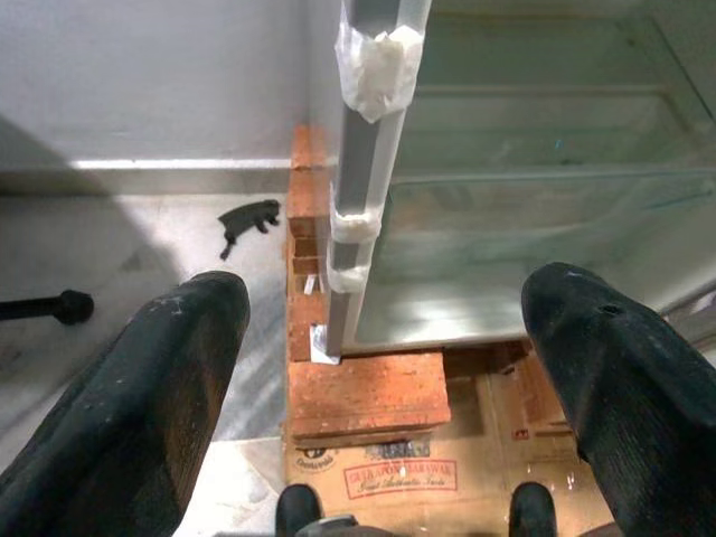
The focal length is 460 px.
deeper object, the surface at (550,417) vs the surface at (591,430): The surface at (550,417).
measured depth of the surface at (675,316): 555 mm.
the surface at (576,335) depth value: 80 mm.
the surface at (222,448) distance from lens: 714 mm.
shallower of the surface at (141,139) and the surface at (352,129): The surface at (352,129).
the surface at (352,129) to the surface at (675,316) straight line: 530 mm.
